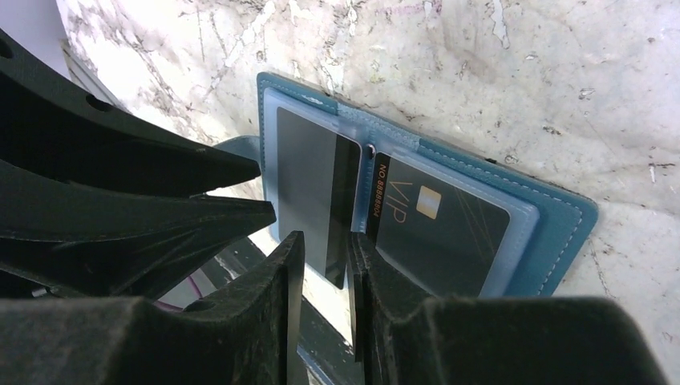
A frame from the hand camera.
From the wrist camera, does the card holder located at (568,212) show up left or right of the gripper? right
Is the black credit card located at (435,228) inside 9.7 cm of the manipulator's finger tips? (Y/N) Y
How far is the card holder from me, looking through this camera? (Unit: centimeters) 9.9 cm
